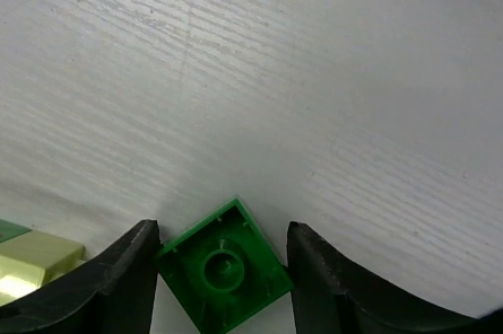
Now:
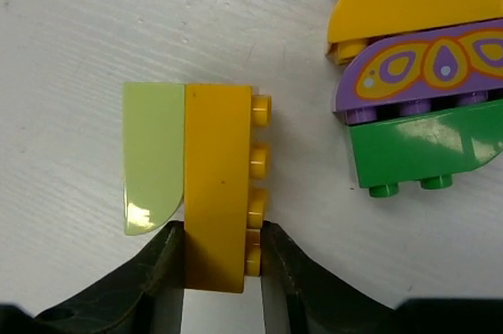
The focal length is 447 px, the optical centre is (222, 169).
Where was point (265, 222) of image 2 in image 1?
on the gripper
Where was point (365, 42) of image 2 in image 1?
out of view
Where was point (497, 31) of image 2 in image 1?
out of view
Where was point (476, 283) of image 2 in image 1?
out of view
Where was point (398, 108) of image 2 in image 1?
out of view
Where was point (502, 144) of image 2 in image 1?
out of view
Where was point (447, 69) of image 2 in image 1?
out of view
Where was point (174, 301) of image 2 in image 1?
on the gripper
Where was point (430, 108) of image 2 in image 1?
out of view
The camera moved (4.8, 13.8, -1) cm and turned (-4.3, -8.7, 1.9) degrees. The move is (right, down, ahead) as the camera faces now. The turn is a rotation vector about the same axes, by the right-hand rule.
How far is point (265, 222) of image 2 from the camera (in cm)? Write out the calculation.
In image 1: it moves with the camera, so can't triangulate
Depth by eye ≈ 14.2 cm
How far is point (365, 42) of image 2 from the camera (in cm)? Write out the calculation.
In image 1: out of view, so can't triangulate
Depth by eye ≈ 13.2 cm
